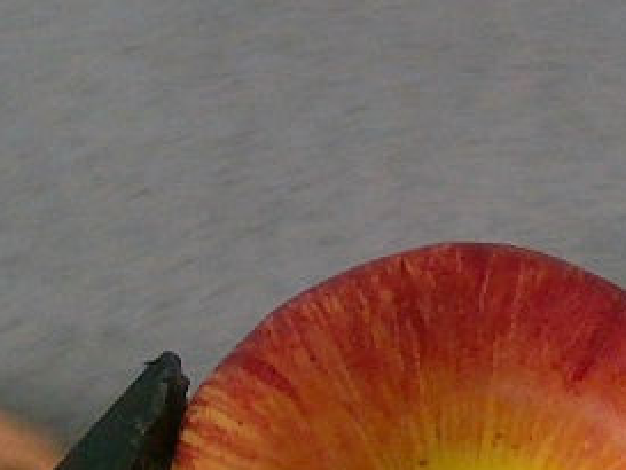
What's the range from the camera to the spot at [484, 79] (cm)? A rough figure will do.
Depth: 34 cm.
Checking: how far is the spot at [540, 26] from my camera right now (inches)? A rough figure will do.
Roughly 14 in from the viewpoint.
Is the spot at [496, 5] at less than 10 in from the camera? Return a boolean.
false
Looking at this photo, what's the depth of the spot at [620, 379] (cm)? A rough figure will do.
It's 8 cm away.
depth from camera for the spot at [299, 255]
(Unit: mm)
Approximately 299 mm.
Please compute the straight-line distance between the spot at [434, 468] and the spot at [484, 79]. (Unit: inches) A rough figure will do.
Somewhere around 11 in.
